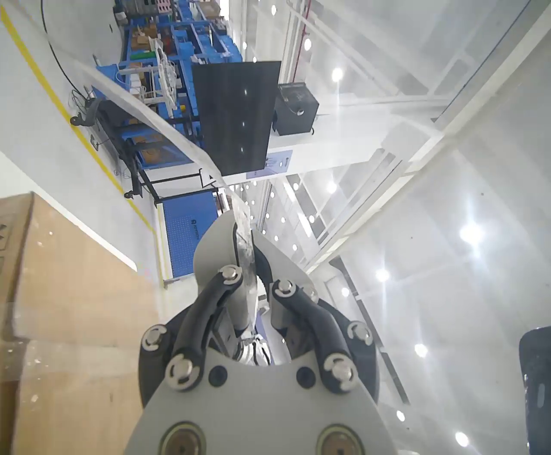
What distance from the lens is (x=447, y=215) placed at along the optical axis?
3.859m

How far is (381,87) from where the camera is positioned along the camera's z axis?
379.0 cm

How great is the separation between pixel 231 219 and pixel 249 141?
2620 millimetres

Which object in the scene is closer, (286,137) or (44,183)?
(44,183)

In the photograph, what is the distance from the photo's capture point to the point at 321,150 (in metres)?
3.926

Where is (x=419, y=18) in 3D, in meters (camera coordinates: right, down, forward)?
(2.666, -3.618, 3.083)

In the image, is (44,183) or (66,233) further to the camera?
(44,183)

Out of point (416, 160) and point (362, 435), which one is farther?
point (416, 160)

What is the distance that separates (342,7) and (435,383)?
24.637 feet

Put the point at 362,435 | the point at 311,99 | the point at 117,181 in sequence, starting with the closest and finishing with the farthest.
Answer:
the point at 362,435 → the point at 117,181 → the point at 311,99

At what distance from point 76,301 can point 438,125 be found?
5.488m

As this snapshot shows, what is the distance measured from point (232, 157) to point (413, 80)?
385.4cm

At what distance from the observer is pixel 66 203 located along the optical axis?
135.0 centimetres

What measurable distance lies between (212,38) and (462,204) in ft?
19.290

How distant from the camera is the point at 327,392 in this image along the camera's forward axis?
55 mm

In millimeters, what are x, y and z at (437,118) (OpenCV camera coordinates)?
(3410, -2204, 3810)

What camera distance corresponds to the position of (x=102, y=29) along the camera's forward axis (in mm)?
2562

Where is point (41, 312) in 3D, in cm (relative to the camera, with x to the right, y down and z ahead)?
(-16.5, 6.0, 14.0)

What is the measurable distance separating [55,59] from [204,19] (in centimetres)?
427.0

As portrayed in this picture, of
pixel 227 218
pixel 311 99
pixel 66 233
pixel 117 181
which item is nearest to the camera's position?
pixel 227 218

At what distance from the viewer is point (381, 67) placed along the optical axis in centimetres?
383.1

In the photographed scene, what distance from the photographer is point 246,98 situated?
6.672 ft

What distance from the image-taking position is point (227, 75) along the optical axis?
1797mm
